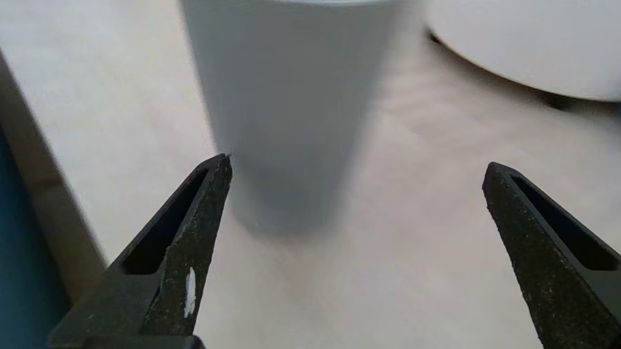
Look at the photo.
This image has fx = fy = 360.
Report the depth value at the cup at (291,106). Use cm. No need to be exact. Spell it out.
twelve centimetres
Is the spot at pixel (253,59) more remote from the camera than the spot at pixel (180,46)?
no
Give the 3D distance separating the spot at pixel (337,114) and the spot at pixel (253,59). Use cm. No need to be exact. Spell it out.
three centimetres
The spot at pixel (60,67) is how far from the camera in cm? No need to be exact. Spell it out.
twenty-six centimetres
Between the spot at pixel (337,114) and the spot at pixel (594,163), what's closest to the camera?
the spot at pixel (337,114)
